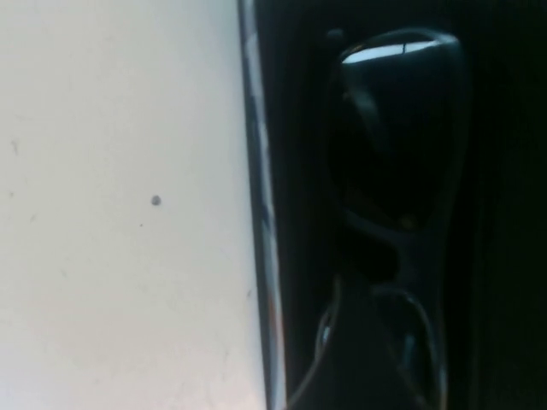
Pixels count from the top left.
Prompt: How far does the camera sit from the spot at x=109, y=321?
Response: 7.0 in

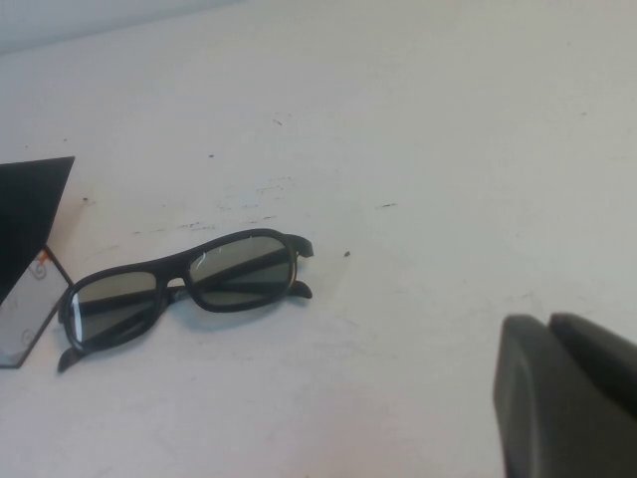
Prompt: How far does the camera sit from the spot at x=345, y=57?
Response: 23.7 in

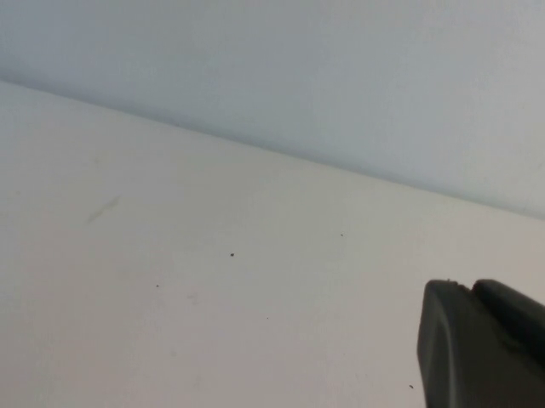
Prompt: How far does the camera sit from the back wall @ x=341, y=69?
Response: 26.7 in

